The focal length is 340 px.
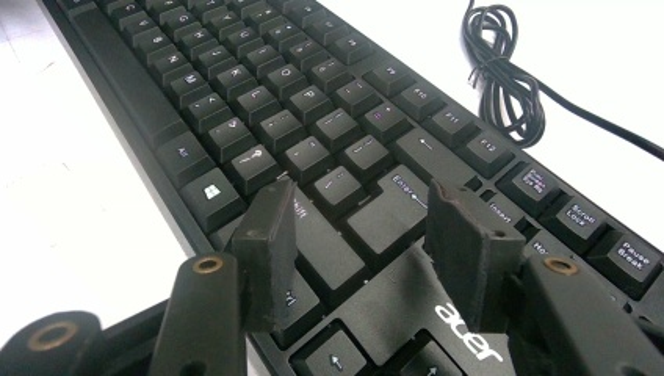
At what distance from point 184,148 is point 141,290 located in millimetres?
56

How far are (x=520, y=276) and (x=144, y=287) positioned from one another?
122mm

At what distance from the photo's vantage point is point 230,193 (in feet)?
0.41

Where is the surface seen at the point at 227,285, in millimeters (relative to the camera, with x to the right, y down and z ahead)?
(-19, 18, 63)

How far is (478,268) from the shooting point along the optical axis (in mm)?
69

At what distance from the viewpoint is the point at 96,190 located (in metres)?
0.15

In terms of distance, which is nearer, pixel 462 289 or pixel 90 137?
pixel 462 289

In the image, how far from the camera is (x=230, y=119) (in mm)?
143

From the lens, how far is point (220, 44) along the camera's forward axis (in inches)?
6.97

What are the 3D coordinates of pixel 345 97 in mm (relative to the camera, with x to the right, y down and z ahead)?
(6, -40, 149)

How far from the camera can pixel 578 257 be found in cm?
11.7

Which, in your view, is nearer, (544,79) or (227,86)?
(227,86)

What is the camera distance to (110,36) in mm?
176

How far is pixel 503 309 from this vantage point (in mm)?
69

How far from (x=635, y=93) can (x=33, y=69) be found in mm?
339

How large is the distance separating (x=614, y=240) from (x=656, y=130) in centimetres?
10.7

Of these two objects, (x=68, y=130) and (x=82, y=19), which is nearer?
(x=68, y=130)
